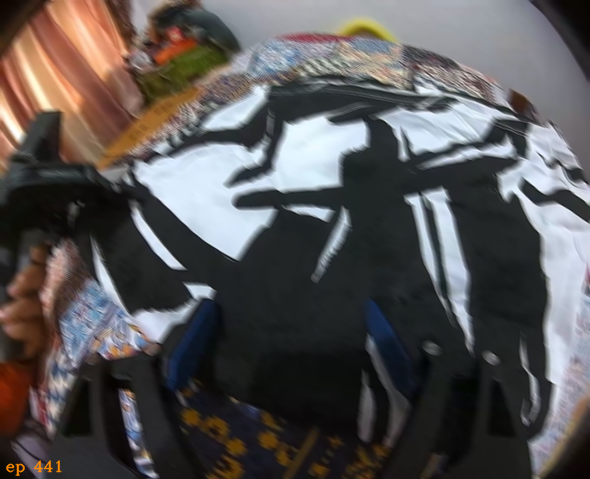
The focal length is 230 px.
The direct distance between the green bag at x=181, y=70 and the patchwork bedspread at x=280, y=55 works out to 103 cm.
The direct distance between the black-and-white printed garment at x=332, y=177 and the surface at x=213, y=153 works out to 11 cm.
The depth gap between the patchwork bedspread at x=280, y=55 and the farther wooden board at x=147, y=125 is 15 cm.
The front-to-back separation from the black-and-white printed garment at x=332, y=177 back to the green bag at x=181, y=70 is 85 cm.
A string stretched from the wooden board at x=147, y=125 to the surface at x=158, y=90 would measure 101 cm.
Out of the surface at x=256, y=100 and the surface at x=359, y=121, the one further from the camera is the surface at x=256, y=100.
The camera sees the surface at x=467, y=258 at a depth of 9 cm.
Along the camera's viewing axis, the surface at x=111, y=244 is 14 cm out.
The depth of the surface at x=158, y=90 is 115 cm.
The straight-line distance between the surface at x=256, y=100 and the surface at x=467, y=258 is 23 cm.
